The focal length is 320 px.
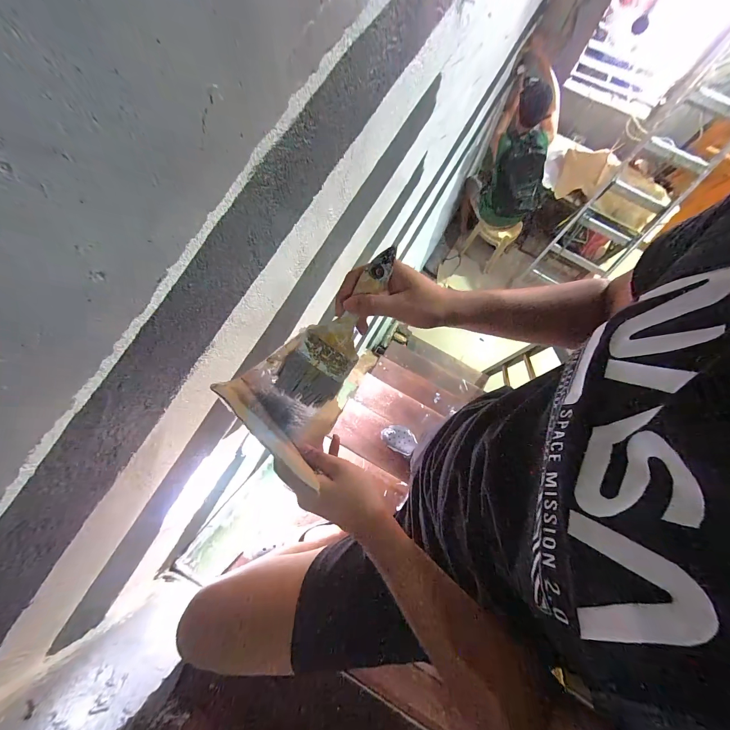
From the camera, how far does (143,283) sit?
31.1cm

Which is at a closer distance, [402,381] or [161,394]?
[161,394]

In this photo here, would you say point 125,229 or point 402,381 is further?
point 402,381

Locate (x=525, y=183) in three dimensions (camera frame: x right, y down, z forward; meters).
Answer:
(1.044, -1.183, 2.065)

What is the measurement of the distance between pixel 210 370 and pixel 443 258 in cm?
243.2

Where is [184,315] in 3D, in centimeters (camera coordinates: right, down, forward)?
(-26.3, -7.3, 46.1)

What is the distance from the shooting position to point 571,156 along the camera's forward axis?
82.30 inches

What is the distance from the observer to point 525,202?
7.127 feet

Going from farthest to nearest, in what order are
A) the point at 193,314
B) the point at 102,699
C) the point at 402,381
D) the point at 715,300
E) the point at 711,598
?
the point at 402,381, the point at 102,699, the point at 193,314, the point at 715,300, the point at 711,598

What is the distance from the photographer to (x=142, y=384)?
1.493 ft

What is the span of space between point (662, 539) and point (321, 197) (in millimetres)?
692

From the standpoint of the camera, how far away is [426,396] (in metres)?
1.91

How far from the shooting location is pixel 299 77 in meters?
0.38

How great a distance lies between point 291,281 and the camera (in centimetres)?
69.7

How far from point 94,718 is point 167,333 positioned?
0.62 m

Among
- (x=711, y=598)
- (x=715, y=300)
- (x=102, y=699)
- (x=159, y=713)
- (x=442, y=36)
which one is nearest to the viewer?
(x=711, y=598)

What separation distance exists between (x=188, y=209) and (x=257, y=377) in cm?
21.1

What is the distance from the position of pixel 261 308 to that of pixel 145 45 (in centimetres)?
44.5

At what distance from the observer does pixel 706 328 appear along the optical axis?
19.3 cm

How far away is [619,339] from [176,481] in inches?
31.79

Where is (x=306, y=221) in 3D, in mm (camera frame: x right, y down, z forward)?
(-119, -293, 646)

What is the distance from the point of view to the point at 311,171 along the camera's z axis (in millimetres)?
572

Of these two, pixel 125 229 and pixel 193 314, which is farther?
pixel 193 314
